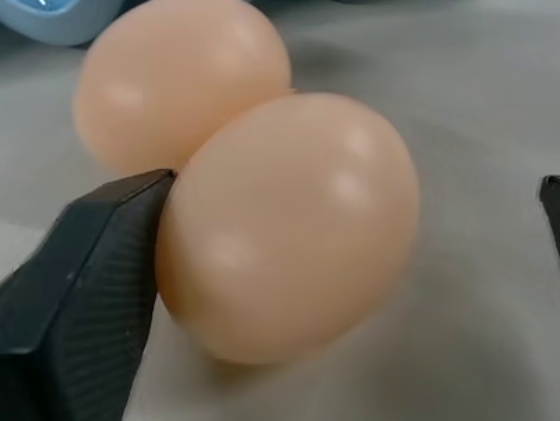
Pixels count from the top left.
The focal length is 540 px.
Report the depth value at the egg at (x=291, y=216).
78 millimetres
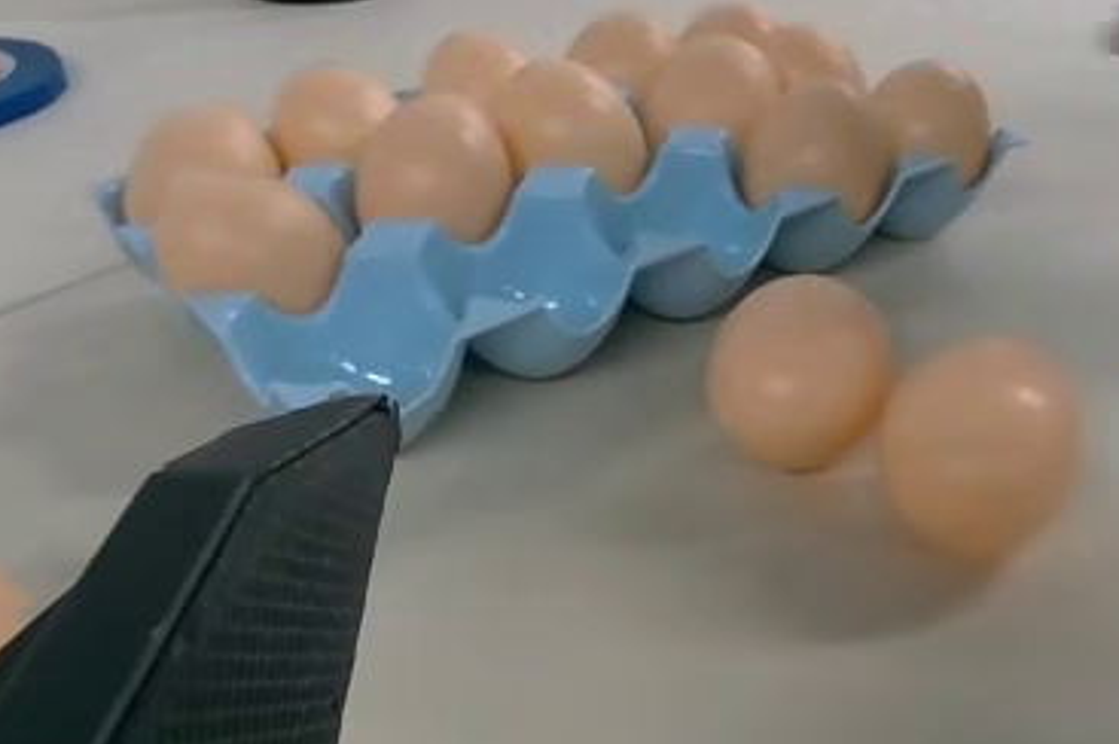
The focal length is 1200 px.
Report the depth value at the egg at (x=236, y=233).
270 millimetres
